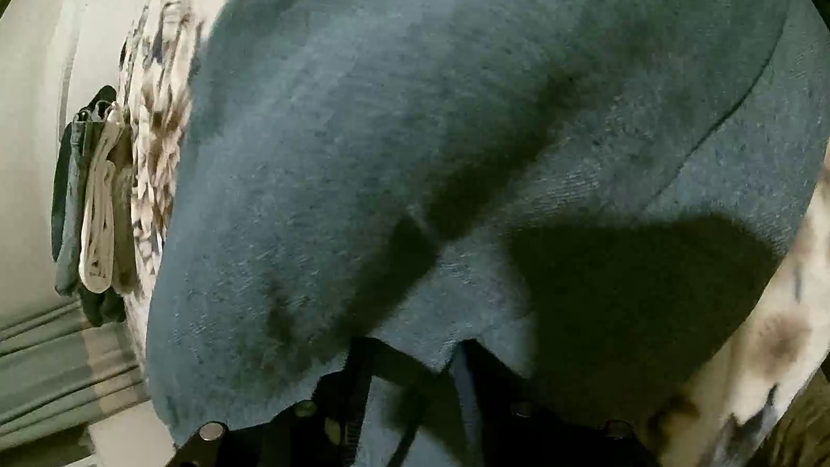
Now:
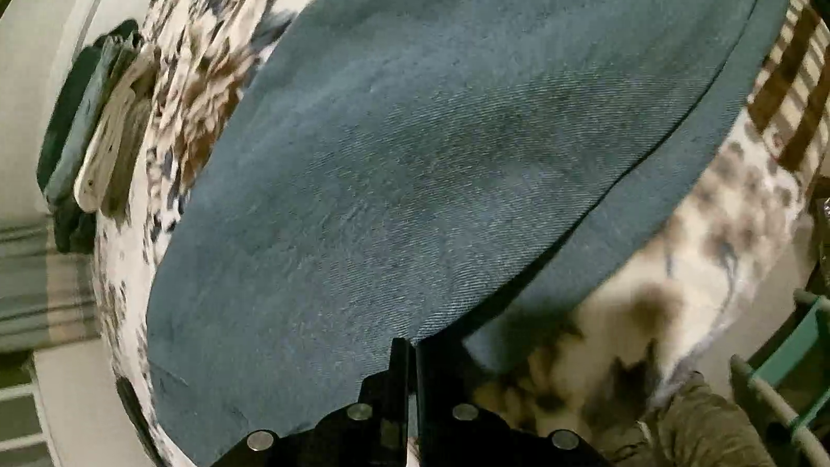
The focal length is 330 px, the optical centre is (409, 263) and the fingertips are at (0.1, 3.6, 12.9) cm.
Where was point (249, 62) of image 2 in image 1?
[190, 108]
